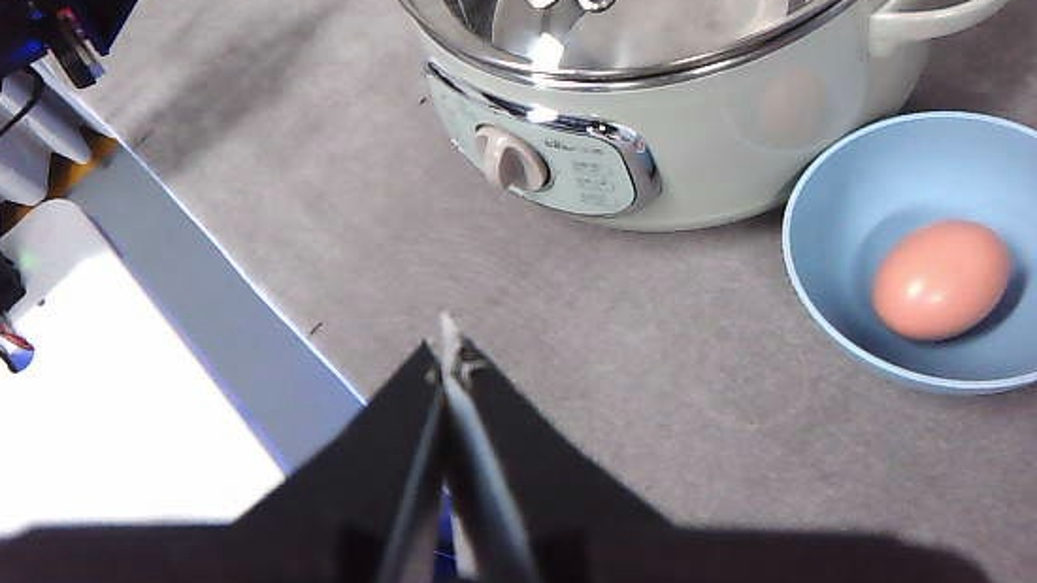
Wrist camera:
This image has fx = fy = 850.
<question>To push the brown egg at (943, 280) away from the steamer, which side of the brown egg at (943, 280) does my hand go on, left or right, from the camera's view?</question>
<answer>Left.</answer>
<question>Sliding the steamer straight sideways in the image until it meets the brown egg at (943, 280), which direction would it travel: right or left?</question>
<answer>Right.</answer>
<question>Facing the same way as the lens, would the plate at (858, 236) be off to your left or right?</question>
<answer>Right.</answer>
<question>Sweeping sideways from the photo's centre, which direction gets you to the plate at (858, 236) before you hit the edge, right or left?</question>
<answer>Right.</answer>
